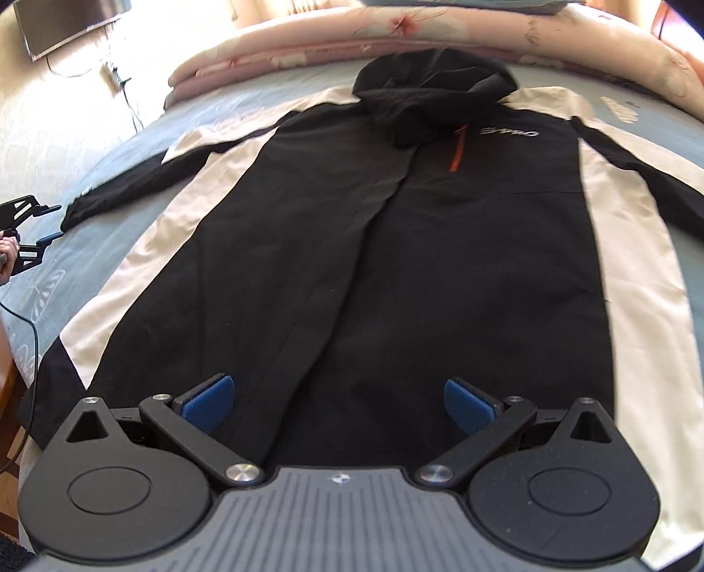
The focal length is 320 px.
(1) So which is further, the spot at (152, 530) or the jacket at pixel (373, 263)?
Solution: The jacket at pixel (373, 263).
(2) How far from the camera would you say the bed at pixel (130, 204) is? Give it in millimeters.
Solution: 446 millimeters.
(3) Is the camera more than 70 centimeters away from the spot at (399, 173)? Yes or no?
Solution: No.
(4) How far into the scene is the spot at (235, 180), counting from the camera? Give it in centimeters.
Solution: 36.1 centimeters.
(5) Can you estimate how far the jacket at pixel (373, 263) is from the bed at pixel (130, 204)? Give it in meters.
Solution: 0.453 meters.
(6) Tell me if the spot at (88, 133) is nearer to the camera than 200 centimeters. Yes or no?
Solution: Yes.
